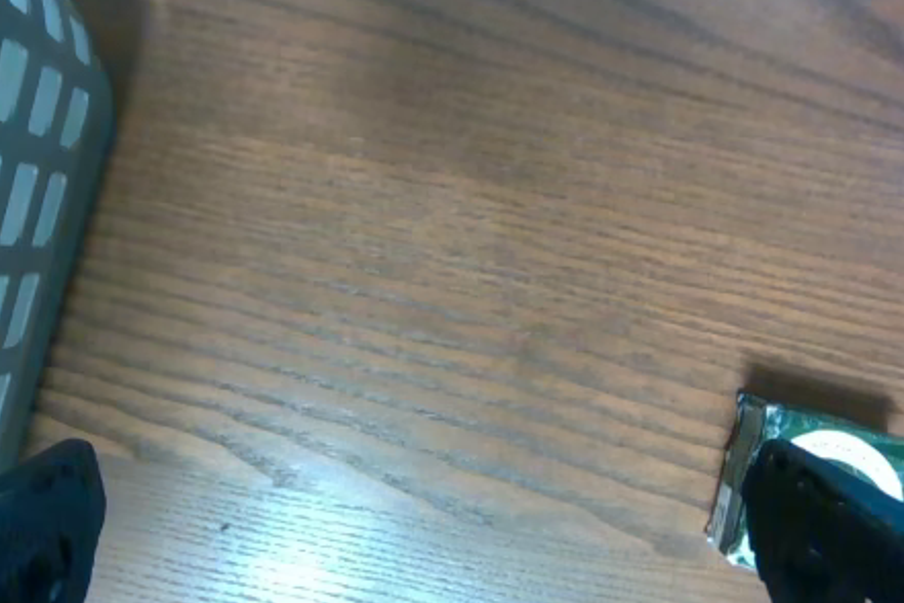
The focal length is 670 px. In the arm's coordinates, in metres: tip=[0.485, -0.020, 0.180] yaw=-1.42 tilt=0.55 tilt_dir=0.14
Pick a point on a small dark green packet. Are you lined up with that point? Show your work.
Small dark green packet: pixel (884, 458)
Where the gripper would land: (411, 365)
Offset right in the picture ≈ 0.178 m
Offset up in the picture ≈ -0.030 m
Picture right, in the arm's axes = (cos(yaw), sin(yaw)) = (cos(-1.42), sin(-1.42)) = (0.150, -0.989)
Picture up, in the arm's axes = (-sin(yaw), cos(yaw)) = (0.989, 0.150)
Move = offset right × picture right + offset up × picture up = 0.178 × (0.150, -0.989) + (-0.030) × (0.989, 0.150) = (-0.003, -0.181) m
New position = tip + move = (0.485, -0.020) + (-0.003, -0.181) = (0.482, -0.201) m
Distance to move = √((-0.003)² + (-0.181)²) = 0.181 m
Lined up (within 0.02 m)? 0.181 ≥ 0.02, so no
